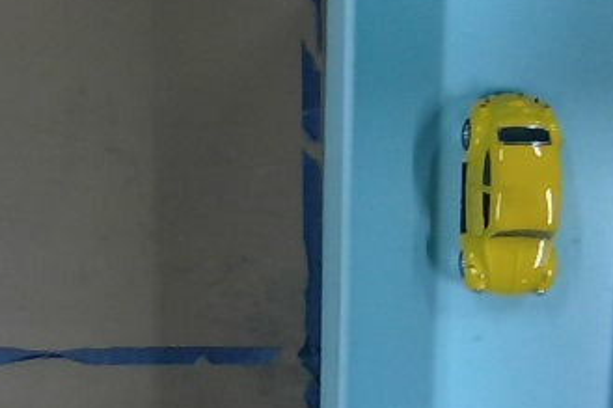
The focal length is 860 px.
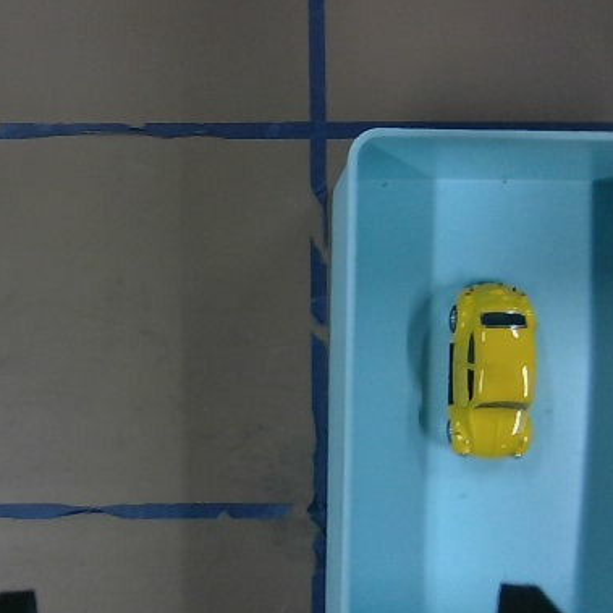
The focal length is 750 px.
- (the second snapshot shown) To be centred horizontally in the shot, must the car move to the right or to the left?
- Left
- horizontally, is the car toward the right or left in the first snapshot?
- Right
